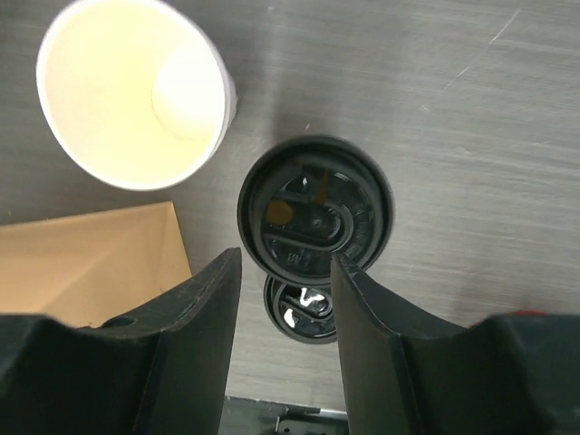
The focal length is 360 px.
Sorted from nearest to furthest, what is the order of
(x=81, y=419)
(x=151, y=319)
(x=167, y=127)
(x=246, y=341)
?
(x=81, y=419) → (x=151, y=319) → (x=167, y=127) → (x=246, y=341)

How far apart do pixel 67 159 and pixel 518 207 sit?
395mm

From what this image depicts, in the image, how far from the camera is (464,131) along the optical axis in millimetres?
290

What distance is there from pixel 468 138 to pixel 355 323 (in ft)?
0.829

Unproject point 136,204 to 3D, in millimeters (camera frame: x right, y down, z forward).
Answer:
(-138, -11, 314)

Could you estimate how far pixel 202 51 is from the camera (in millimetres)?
159

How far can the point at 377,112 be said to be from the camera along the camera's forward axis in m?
0.287

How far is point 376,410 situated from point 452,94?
10.68 inches

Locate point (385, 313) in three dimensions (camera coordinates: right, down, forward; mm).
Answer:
(22, 22, 81)

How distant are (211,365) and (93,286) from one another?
13.0cm

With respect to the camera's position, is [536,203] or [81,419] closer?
[81,419]

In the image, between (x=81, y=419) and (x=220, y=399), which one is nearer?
(x=81, y=419)

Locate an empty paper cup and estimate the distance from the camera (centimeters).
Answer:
(135, 90), 24.0 centimeters

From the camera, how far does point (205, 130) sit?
27.8 centimetres

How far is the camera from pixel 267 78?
0.280 metres

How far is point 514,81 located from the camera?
27.8 cm

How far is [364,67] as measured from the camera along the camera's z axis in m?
0.276

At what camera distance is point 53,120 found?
16.9 centimetres
